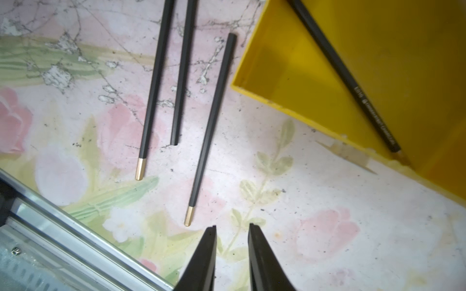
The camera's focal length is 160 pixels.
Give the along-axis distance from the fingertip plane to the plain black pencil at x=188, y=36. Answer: 3.6 in forward.
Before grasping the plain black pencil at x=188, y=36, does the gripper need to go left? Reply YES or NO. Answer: YES.
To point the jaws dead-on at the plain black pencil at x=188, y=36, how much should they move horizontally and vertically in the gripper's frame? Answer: 1.4 in left and 3.9 in up.
